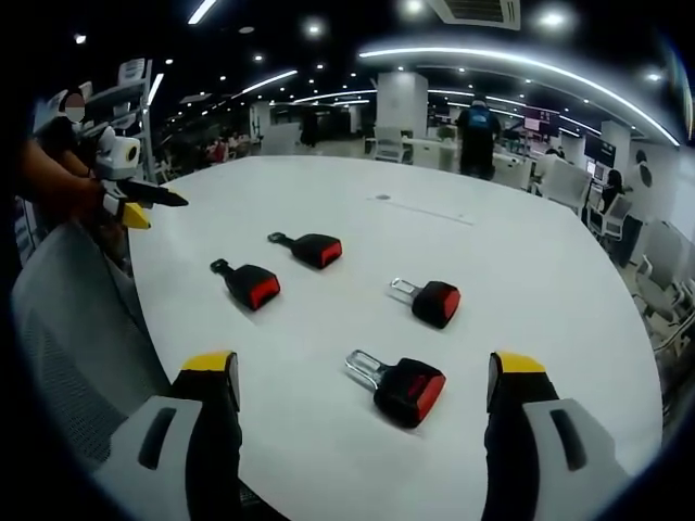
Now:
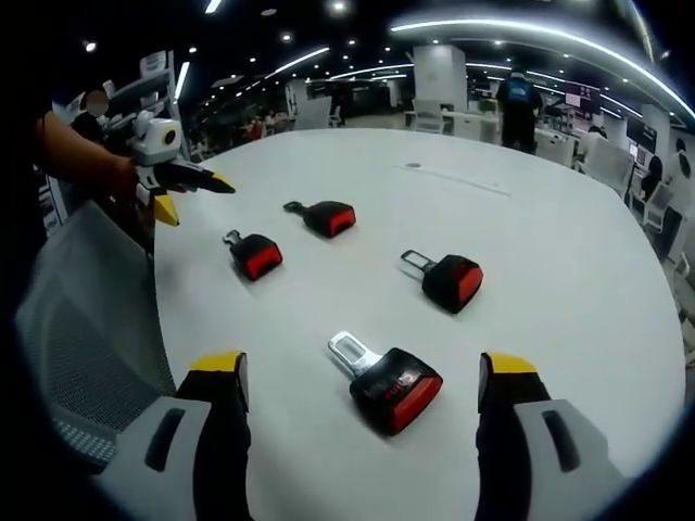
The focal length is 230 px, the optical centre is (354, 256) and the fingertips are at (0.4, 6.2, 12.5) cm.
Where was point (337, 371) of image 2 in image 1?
[354, 384]
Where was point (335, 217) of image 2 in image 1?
[325, 249]
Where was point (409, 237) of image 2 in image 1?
[391, 266]
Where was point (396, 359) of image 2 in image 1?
[408, 366]
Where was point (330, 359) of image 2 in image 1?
[347, 375]
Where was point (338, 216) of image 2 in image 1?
[327, 248]
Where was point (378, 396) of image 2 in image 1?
[401, 396]
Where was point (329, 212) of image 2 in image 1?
[319, 244]
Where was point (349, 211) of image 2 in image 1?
[336, 243]
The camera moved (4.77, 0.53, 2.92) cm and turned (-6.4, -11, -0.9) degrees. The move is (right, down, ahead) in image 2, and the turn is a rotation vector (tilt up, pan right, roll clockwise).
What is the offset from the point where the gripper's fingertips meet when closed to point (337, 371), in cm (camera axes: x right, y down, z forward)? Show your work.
Match in image 1: (354, 384)
Lens distortion: noticeable, but triangulation still works here
Without the rotation = (354, 384) rotated by (6.4, 11, 0.9) degrees = (396, 354)
Shift in x = 396 - 337 = 59 px
Pixels from centre = 396 - 354 = 42 px
Depth = (focal length × move right - pixels from centre × move ahead) / shift = (230 × 4.77 - 42 × 2.92) / 59 = (1097.1 - 122.64) / 59 = 974.46 / 59 = 16.5 cm
Right of the camera ≈ -1.4 cm
Down from the camera ≈ 9.0 cm
From the fingertips = (right, down, depth) - fingertips = (-1.4, 9.0, 16.5) - (0.4, 6.2, 12.5) = (-1.8, 2.8, 4.0) cm
Would the fingertips close on that exact spot? no
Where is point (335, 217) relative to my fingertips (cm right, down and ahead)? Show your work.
Match in image 1: (325, 249)
Lens distortion: small
Without the rotation = (325, 249) rotated by (6.4, 11, 0.9) degrees = (370, 223)
Shift in x = 370 - 335 = 35 px
Pixels from centre = 370 - 354 = 16 px
Depth = (focal length × move right - pixels from centre × move ahead) / shift = (230 × 4.77 - 16 × 2.92) / 35 = (1097.1 - 46.72) / 35 = 1050.38 / 35 = 30.0 cm
Right of the camera ≈ -2.6 cm
Down from the camera ≈ -5.2 cm
From the fingertips = (right, down, depth) - fingertips = (-2.6, -5.2, 30.0) - (0.4, 6.2, 12.5) = (-3.0, -11.4, 17.5) cm
Would the fingertips close on that exact spot? no
